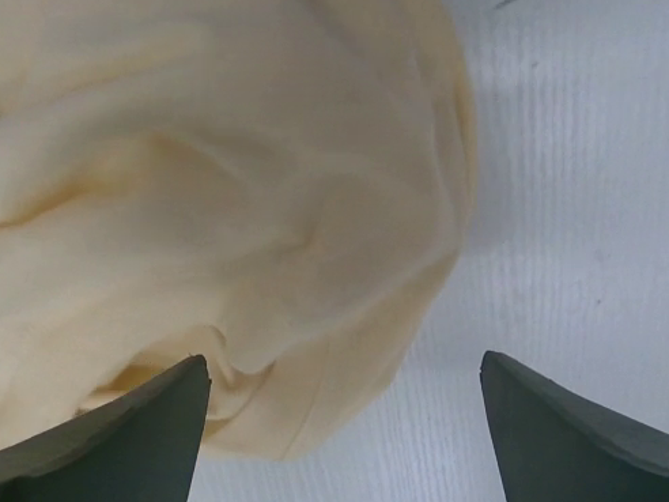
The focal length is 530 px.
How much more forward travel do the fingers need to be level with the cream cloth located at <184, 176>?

around 6.0 centimeters

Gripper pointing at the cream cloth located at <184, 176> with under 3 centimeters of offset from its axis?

no

